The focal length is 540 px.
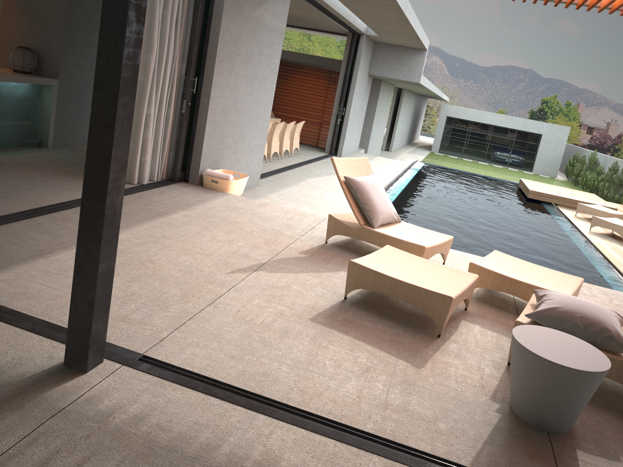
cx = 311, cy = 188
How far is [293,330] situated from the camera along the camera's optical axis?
325cm

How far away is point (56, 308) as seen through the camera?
2978 millimetres

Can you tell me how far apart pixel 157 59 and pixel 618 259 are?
7.34 meters

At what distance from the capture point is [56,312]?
2932 millimetres

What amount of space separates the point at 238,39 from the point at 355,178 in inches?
110

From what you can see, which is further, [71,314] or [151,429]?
[71,314]

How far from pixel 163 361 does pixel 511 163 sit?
1166 inches

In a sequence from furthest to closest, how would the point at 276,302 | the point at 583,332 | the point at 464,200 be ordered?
the point at 464,200, the point at 276,302, the point at 583,332

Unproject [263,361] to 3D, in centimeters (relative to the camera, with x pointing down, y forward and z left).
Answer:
(91, 284, 26)

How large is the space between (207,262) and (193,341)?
124cm

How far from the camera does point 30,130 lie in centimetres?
693

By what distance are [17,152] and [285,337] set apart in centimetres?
493

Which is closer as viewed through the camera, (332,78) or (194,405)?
(194,405)

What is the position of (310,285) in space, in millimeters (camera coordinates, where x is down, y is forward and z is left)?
(729, 4033, 7)

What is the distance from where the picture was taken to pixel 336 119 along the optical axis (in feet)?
47.5

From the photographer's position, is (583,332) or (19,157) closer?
(583,332)

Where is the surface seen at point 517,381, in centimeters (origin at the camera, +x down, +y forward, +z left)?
(99, 275, -105)

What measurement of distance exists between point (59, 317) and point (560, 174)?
33.1 metres

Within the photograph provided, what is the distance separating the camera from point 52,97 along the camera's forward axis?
694 cm

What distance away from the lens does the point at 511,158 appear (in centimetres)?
2965

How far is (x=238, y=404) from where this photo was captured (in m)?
2.40

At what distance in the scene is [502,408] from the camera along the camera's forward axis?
2821 millimetres

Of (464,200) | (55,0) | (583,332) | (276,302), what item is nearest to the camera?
(583,332)
